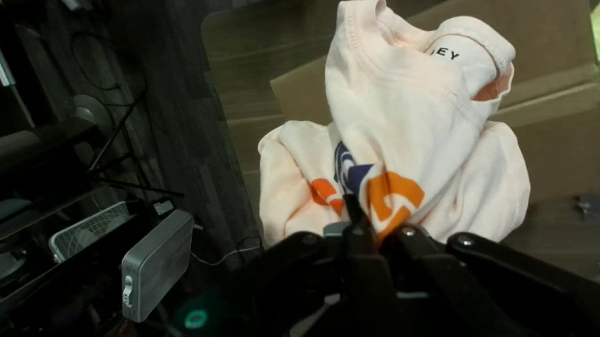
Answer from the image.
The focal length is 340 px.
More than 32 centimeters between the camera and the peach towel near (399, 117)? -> No.
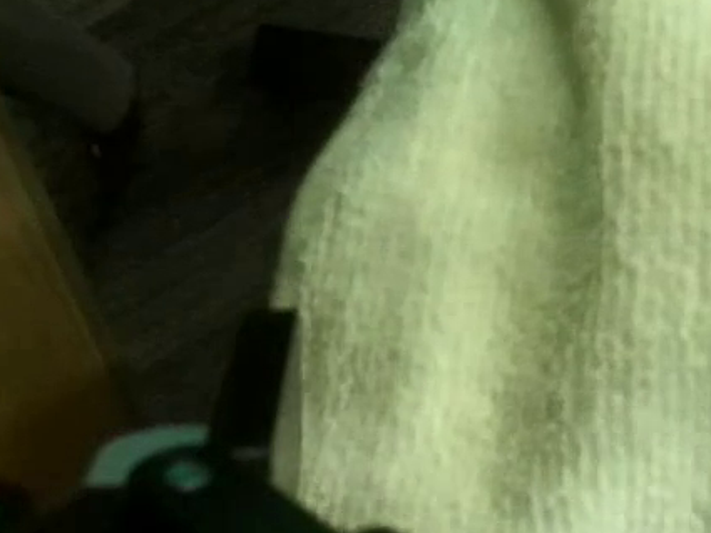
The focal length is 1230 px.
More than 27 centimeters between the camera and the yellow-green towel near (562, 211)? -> No.
